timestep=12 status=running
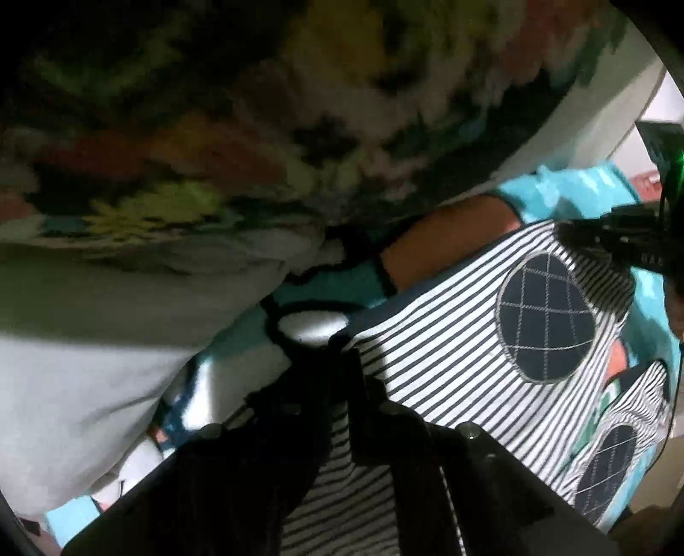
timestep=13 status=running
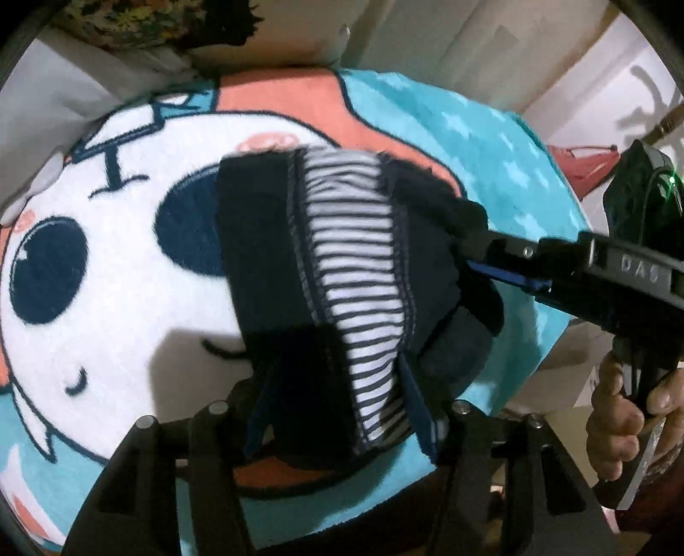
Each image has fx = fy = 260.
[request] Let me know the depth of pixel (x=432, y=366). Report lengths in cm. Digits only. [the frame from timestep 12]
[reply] 12.2
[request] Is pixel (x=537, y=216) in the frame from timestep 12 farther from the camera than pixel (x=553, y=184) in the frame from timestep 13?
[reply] Nope
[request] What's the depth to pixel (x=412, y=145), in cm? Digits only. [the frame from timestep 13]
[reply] 22.8
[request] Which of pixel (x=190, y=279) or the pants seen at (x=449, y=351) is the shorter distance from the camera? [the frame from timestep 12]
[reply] pixel (x=190, y=279)
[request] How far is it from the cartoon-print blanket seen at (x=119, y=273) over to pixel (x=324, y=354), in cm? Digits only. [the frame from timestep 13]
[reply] 13.4
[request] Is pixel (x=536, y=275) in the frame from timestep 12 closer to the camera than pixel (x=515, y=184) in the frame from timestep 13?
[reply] Yep
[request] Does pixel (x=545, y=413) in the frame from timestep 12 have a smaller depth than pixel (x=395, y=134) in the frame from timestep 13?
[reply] Yep
